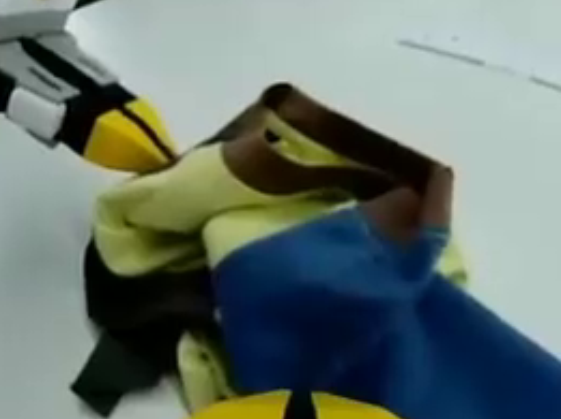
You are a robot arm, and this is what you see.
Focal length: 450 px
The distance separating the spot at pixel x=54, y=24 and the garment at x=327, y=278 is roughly 23.9 cm.
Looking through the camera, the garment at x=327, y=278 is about 12.6 cm away.
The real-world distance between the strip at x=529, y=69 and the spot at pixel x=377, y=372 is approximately 36.4 cm.
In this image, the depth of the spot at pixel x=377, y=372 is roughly 12.0 cm.
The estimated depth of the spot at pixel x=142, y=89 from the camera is 53.4 cm.
